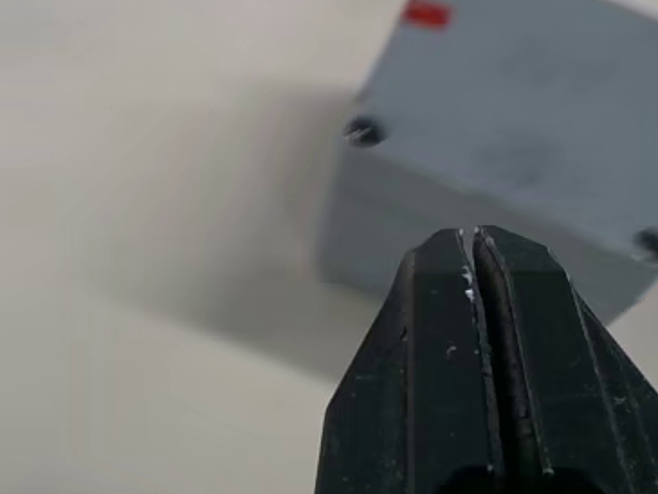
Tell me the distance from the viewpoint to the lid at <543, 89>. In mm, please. 145
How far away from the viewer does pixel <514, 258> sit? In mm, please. 84
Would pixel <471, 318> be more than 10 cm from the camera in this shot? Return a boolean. False
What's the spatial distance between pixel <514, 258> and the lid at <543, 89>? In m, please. 0.074
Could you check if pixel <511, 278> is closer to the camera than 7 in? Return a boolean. True
